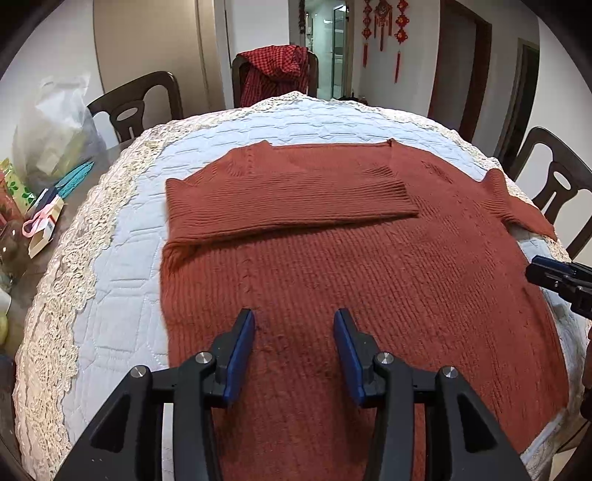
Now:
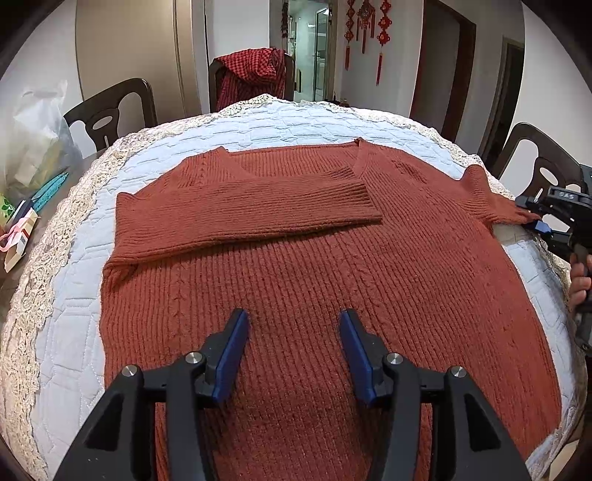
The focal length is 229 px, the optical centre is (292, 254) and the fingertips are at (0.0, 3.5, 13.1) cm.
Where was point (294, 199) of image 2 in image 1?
[344, 192]
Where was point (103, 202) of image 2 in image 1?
[144, 188]
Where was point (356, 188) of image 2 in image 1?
[396, 185]
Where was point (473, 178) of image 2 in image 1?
[493, 181]
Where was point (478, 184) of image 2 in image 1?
[497, 186]
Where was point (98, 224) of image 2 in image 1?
[142, 209]
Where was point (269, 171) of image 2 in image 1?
[314, 166]
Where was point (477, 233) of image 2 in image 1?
[496, 230]
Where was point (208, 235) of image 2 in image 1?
[273, 220]
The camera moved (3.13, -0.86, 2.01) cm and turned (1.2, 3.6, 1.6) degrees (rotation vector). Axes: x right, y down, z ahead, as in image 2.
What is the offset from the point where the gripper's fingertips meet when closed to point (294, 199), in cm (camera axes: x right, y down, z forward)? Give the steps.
Match in image 1: (344, 192)
Lens distortion: too large to triangulate
Depth ≈ 18.3 cm
Right of the camera = (x − centre x) × depth ÷ focal length = (294 − 292) × 18.3 ÷ 229 = 0.2 cm
Down from the camera = (y − centre y) × depth ÷ focal length = (199 − 254) × 18.3 ÷ 229 = -4.4 cm
From the fingertips = (right, down, depth) − fingertips = (0.2, -4.4, 18.3) − (0.0, 3.5, 13.1) = (0.2, -7.9, 5.2) cm
Would the fingertips close on that exact spot? no
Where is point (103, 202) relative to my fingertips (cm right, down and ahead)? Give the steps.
Match in image 1: (144, 188)
Lens distortion: too large to triangulate
Depth ≈ 20.8 cm
Right of the camera ≈ -23.8 cm
Down from the camera ≈ -6.6 cm
From the fingertips = (right, down, depth) − fingertips = (-23.8, -6.6, 20.8) − (0.0, 3.5, 13.1) = (-23.8, -10.1, 7.7) cm
Would the fingertips close on that exact spot? no
